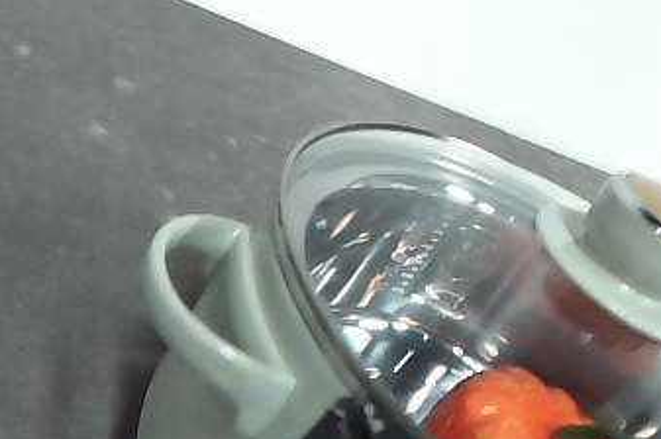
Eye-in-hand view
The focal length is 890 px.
Query: Counting objects from the left edge of the photo, would the lid at <446, 265> be counted before the handle at <254, 387>?
Result: No
Query: Which direction should the handle at <254, 387> be pushed, away from the camera or toward the camera, so it ends up the same distance from the lens as the lid at <446, 265>?
Result: Away from the camera
Query: Suppose the lid at <446, 265> and the handle at <254, 387> trade spots. Would the lid at <446, 265> then be the one farther left in the image?
Result: Yes
Query: With equal real widths, which would appear narrower in the image: the lid at <446, 265> or the handle at <254, 387>?
Result: The lid
